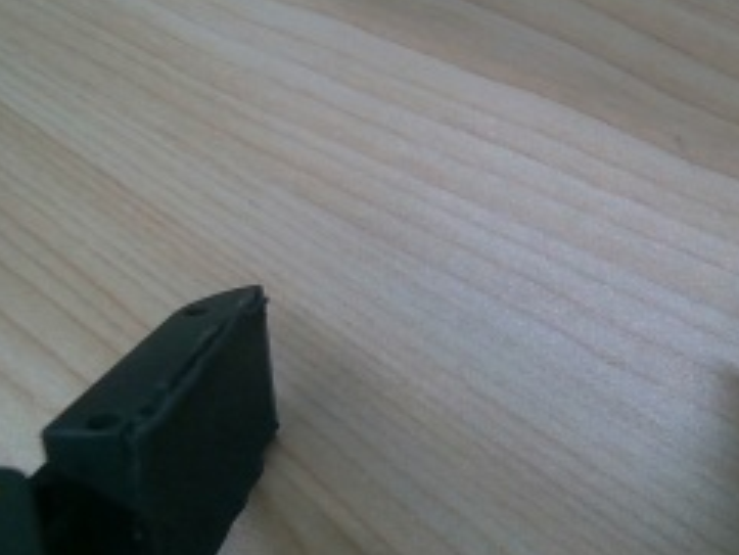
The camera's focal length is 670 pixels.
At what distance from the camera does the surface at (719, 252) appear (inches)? Maybe 4.3 in.
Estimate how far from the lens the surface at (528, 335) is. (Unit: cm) Depth: 10.7 cm.
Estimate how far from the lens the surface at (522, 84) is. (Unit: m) It's roughly 0.134 m from the lens.
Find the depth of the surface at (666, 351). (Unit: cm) Somewhere near 10.3 cm.
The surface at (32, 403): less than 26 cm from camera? yes
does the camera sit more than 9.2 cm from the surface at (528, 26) yes
